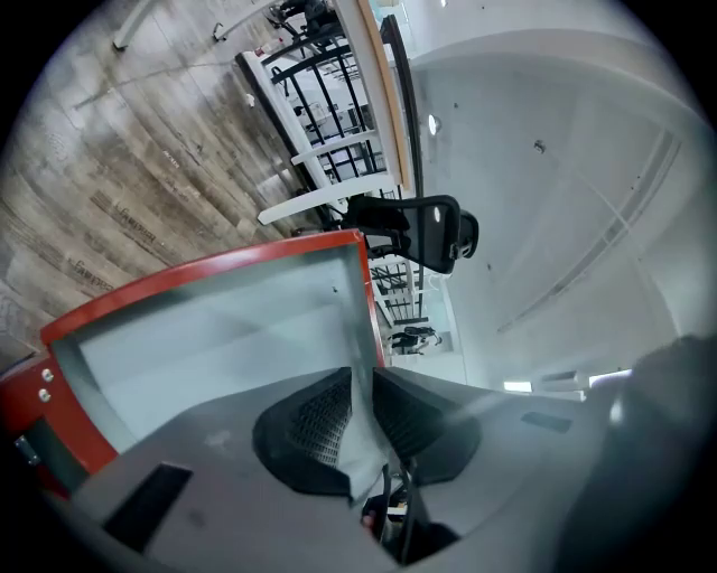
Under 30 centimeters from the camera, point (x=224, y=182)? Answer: nope
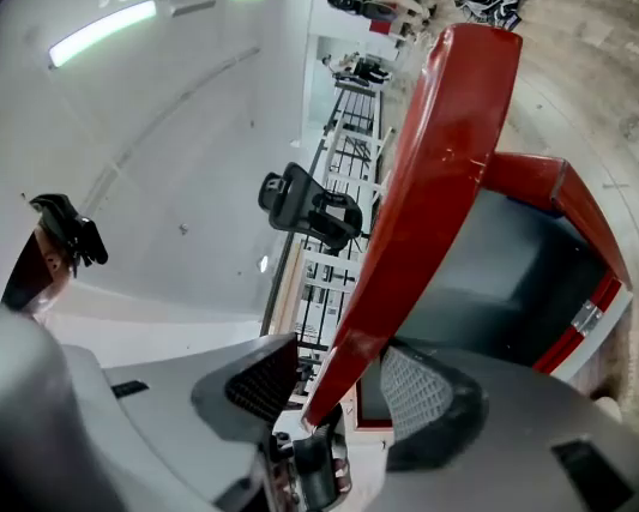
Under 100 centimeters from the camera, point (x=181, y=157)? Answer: nope
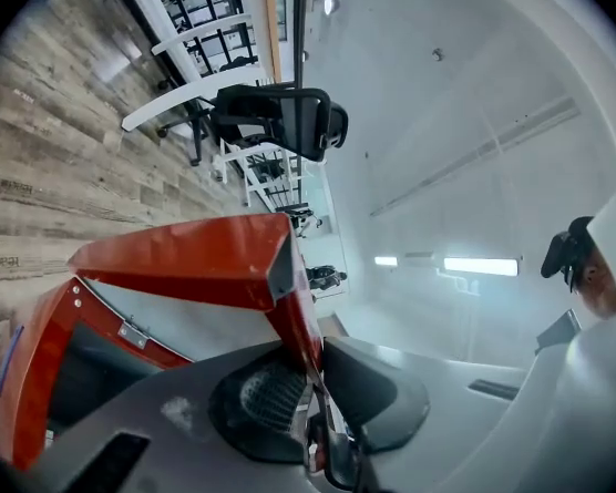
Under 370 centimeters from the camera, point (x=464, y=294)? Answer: yep
